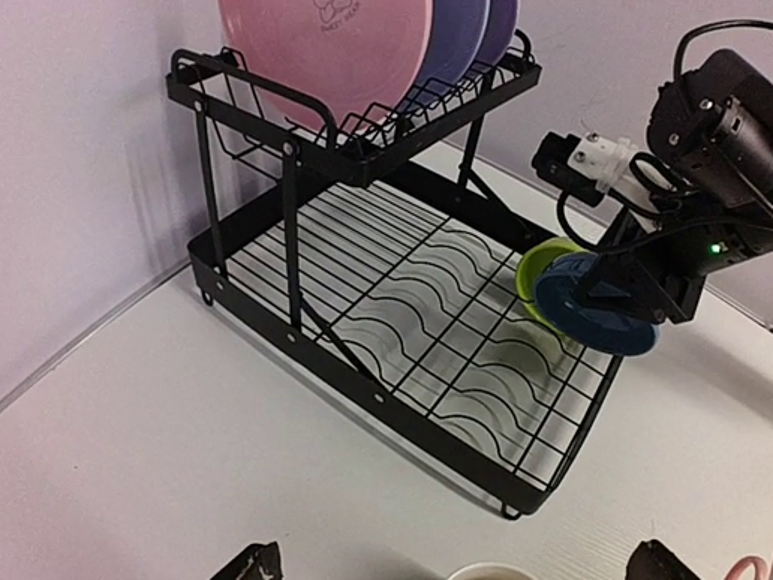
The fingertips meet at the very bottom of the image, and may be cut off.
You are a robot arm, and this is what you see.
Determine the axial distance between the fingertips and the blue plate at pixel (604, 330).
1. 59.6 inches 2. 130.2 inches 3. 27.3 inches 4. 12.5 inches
4. 12.5 inches
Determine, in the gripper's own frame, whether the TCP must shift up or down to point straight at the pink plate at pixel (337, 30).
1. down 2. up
2. up
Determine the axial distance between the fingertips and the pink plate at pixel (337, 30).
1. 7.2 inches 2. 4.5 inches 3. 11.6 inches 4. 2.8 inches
3. 11.6 inches
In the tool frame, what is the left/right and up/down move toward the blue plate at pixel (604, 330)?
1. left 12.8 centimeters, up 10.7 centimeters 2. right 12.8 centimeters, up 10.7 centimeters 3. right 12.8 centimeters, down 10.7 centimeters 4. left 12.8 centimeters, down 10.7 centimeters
3. right 12.8 centimeters, down 10.7 centimeters
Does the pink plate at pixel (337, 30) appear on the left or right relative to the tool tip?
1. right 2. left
2. left
